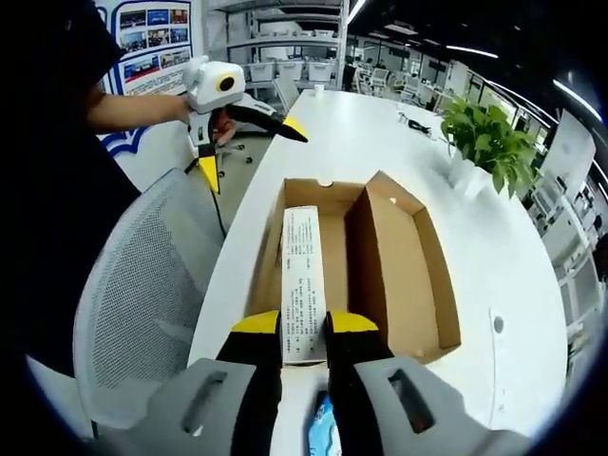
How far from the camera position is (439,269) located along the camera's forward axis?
0.981ft

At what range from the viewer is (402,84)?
413.4 cm

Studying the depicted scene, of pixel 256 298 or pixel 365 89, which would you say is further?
pixel 365 89

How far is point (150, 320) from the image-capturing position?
220 mm

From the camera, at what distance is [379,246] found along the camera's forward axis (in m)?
0.27

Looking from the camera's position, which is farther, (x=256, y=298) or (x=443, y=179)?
(x=443, y=179)

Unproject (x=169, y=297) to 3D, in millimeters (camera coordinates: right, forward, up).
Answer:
(-232, 271, -125)

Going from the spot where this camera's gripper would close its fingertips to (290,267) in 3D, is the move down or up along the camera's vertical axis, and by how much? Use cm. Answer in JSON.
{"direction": "up", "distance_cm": 2.6}

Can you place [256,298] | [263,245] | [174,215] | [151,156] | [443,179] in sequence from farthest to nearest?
1. [151,156]
2. [443,179]
3. [263,245]
4. [174,215]
5. [256,298]

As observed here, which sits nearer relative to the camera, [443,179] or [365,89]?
[443,179]

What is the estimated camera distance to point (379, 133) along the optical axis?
2.483ft

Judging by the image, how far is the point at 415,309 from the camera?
0.789 feet

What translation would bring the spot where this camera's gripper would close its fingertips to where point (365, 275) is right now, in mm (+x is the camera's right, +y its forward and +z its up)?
(83, 170, -25)

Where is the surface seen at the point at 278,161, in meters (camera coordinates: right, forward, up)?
(-0.076, 0.564, 0.184)

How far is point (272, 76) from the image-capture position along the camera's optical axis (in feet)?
5.93

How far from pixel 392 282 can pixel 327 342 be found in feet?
0.59

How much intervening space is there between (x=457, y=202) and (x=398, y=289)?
0.45 metres

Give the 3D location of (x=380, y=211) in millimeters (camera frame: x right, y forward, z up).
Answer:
(130, 328, 23)

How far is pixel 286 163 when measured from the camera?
1.837ft

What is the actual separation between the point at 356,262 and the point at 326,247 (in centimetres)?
6.4

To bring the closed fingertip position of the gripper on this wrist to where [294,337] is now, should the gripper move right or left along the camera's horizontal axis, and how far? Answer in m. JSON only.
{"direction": "left", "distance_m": 0.018}

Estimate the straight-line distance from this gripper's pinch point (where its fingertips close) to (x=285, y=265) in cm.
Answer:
3.8

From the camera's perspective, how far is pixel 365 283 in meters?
0.29

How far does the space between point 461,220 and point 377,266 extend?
384mm

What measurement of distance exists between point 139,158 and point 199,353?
1.58 m

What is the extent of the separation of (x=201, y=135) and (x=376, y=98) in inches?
60.96

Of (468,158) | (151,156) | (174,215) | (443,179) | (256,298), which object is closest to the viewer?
(256,298)
